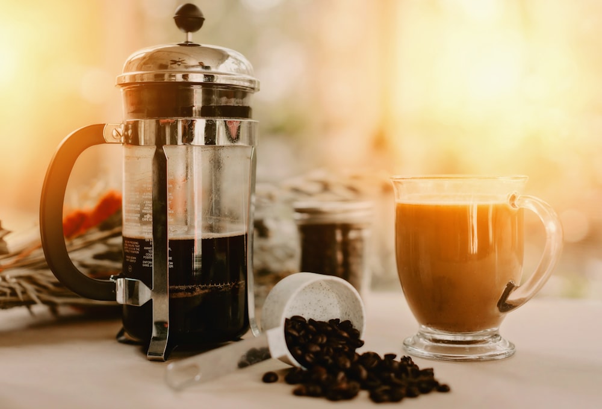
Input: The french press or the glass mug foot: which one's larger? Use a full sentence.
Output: Of the french press and the glass mug foot, the bigger one in real life is the french press.
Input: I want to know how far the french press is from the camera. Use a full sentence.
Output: In this image, the depth of the french press is roughly 0.630 meters.
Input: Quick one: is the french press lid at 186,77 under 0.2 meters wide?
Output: Yes
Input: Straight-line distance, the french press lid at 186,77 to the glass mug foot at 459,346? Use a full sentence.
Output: Going straight from the french press lid at 186,77 to the glass mug foot at 459,346 covers 0.266 meters.
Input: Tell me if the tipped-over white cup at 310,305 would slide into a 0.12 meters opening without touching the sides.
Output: Yes
